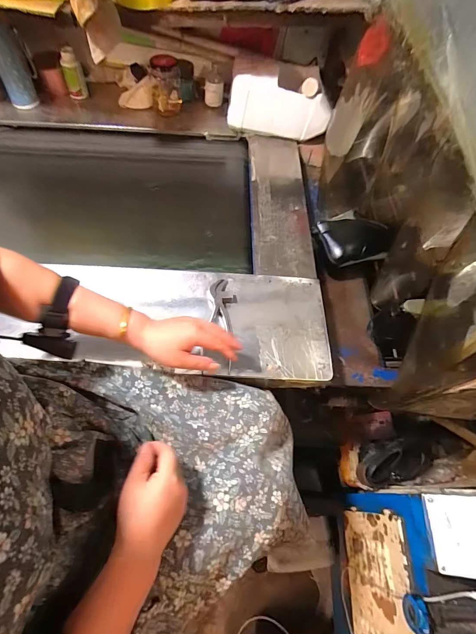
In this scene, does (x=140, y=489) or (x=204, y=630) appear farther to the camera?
(x=204, y=630)

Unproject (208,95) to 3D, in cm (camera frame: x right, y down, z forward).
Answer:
(-8.7, -62.4, 98.9)

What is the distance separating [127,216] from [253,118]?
0.437 metres

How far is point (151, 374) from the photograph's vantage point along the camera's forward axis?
520mm

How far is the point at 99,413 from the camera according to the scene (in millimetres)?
449

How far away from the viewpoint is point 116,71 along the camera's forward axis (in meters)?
0.958

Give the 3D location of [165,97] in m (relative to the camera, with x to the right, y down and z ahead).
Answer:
(-0.193, -0.574, 0.914)

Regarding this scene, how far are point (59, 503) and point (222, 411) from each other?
0.816 feet

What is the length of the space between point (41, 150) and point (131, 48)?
0.375 meters

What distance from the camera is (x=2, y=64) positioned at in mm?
808

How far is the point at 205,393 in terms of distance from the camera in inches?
20.68

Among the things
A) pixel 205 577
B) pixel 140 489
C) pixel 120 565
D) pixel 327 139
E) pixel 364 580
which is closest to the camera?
pixel 120 565

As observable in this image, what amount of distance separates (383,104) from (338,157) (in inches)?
7.13

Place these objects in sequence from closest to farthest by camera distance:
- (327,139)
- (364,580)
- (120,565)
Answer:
(120,565) → (364,580) → (327,139)

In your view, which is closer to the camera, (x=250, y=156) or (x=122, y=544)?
(x=122, y=544)

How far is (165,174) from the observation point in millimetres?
885

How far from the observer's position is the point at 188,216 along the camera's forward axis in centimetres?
79.7

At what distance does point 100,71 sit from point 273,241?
72.5 centimetres

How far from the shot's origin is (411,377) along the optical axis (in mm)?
666

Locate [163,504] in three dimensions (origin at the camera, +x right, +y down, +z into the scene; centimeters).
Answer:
(-8.5, 21.3, 35.7)

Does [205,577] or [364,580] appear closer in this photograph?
[205,577]

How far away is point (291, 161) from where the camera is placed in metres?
0.985

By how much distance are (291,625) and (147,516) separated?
101.7 centimetres
